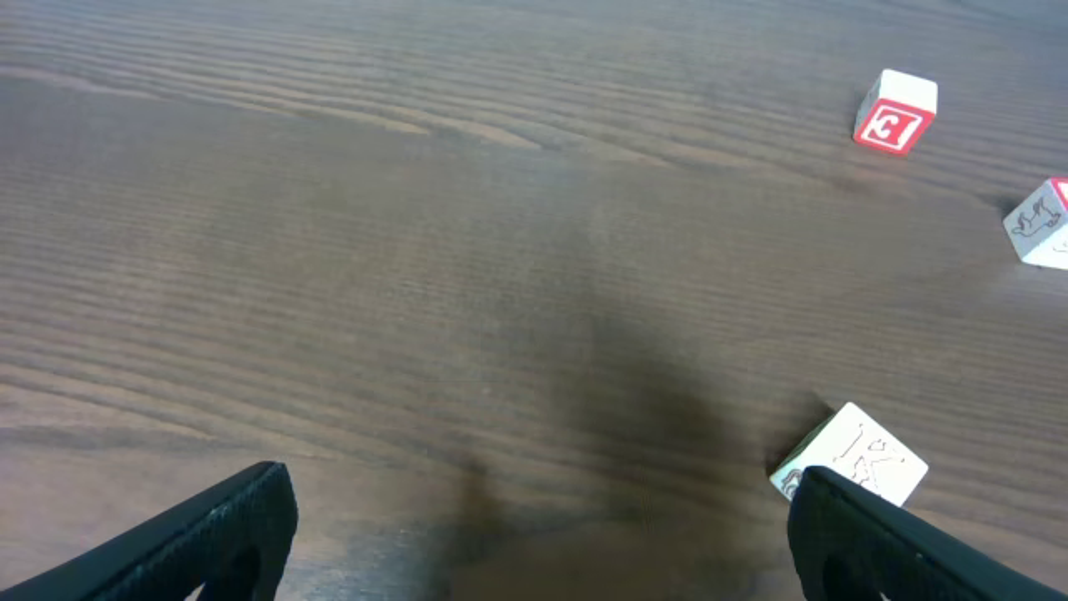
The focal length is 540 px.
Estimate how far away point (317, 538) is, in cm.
18.0
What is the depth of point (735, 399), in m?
0.216
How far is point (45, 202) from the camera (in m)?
0.255
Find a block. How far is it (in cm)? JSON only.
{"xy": [898, 107], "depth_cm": 28.8}
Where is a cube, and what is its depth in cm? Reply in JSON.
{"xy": [1037, 219], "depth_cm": 25.9}
